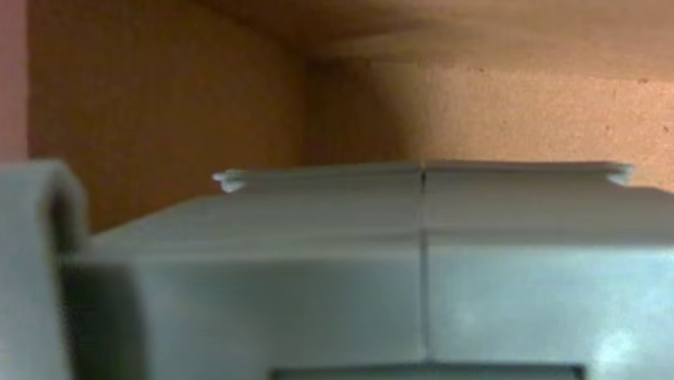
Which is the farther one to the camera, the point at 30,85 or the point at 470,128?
the point at 470,128

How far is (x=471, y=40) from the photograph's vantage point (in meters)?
0.10

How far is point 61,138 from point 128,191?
0.01 metres

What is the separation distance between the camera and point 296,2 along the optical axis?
89 millimetres

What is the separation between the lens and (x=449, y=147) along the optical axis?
13.9cm

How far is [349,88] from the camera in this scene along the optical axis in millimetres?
145

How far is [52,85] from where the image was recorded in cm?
6.7

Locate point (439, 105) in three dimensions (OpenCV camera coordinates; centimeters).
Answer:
(2.6, -2.1, 13.9)

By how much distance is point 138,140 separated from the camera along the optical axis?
83 millimetres

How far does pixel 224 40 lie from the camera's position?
0.10m

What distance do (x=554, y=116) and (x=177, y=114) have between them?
0.09 m

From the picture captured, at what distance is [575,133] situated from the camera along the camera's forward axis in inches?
5.12

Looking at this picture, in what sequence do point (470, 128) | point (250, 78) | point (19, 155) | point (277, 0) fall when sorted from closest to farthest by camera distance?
point (19, 155) < point (277, 0) < point (250, 78) < point (470, 128)

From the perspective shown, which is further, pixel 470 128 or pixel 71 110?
pixel 470 128

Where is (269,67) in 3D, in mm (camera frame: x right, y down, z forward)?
(-14, -26, 124)

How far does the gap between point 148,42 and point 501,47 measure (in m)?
0.06

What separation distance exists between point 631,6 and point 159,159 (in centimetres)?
7.0

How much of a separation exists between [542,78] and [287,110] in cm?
6.2

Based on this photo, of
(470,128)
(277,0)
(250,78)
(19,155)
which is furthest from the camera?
(470,128)

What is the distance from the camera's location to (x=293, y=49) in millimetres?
132

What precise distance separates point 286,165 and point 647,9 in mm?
89

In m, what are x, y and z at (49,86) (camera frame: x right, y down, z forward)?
(-0.032, -0.011, 0.067)

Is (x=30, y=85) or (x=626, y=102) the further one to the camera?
(x=626, y=102)
